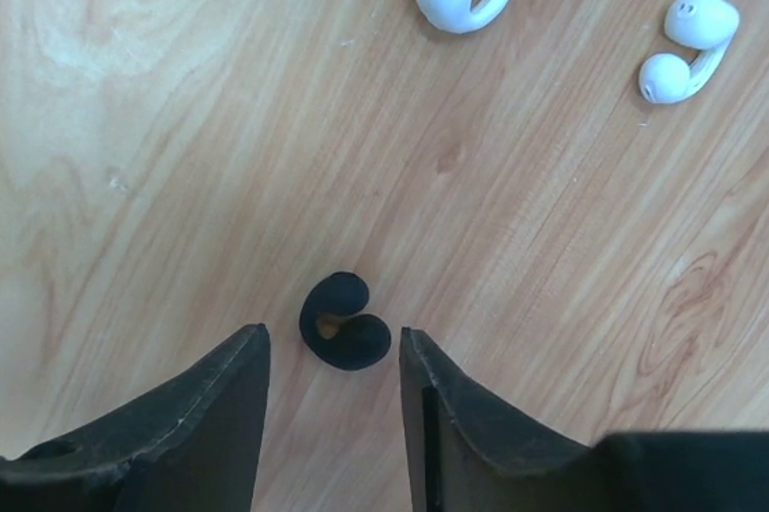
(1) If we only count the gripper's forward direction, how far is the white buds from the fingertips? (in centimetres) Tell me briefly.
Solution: 6.2 cm.
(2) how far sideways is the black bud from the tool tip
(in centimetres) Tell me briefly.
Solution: I'd say 0.8 cm to the right.
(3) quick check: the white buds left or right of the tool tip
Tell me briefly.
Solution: It's right for the white buds.
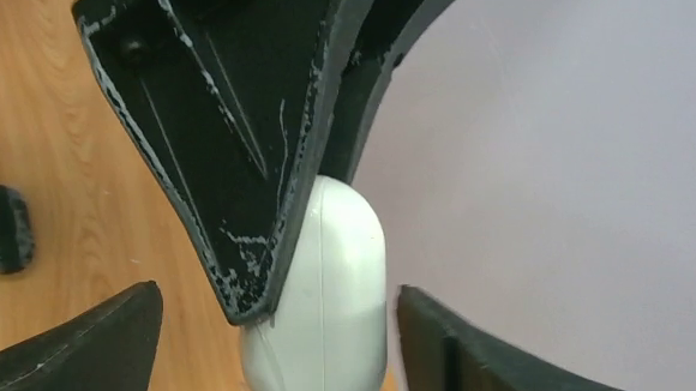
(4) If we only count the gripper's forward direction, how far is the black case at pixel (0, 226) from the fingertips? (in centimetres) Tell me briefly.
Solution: 15.3 cm.
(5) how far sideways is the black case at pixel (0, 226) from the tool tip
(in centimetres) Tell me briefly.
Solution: I'd say 20.3 cm to the left.
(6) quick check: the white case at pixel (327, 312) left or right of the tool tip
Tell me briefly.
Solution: It's right for the white case at pixel (327, 312).
